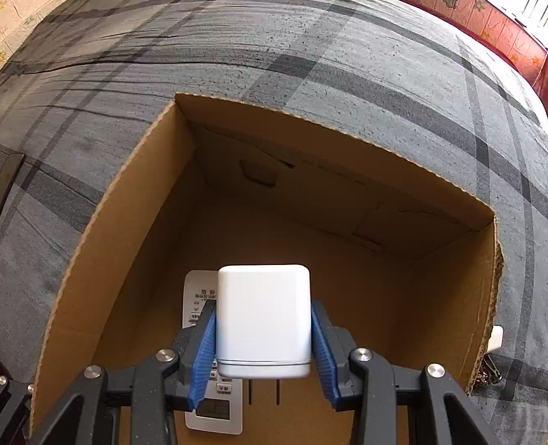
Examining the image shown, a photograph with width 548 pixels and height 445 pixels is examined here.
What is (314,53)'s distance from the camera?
32.8 cm

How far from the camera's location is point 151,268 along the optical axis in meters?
0.182

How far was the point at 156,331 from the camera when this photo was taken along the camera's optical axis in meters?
0.185

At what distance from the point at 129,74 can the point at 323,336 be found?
47.0 cm

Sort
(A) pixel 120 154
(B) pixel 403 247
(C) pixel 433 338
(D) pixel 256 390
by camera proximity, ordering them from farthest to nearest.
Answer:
(A) pixel 120 154 > (B) pixel 403 247 > (D) pixel 256 390 > (C) pixel 433 338

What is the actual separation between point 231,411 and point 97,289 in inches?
5.15

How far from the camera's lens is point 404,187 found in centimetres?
13.5

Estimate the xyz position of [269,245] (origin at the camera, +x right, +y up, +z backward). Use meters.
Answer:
(-0.004, -0.020, -0.217)

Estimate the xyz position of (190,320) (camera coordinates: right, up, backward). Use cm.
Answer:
(-6.1, -7.2, -17.0)

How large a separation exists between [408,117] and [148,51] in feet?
1.498

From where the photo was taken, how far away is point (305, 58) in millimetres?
322

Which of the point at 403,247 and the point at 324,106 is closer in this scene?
the point at 403,247

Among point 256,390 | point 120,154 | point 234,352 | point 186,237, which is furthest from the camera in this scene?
point 120,154

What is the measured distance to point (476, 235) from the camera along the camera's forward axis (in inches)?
4.97

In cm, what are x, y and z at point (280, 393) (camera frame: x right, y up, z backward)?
(0.7, -13.6, -17.0)

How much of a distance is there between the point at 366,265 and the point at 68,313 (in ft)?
0.739

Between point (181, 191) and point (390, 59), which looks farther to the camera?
point (390, 59)

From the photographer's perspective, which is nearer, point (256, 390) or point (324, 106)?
point (256, 390)

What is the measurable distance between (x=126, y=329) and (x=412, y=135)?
14.46 inches

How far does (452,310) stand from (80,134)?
0.466 meters

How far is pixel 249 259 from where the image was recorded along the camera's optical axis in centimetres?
21.2

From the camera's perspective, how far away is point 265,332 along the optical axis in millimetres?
96

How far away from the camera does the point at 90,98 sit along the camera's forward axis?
1.018ft
